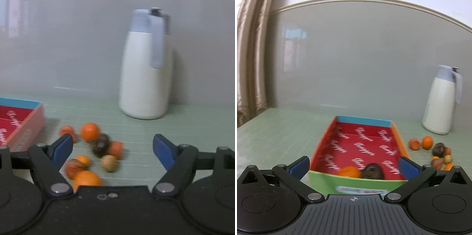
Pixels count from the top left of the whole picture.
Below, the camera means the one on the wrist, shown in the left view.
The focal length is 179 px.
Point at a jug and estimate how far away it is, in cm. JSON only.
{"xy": [145, 73], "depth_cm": 39.6}
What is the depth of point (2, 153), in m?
0.075
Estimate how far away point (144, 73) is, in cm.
39.7
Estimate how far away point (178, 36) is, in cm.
48.5
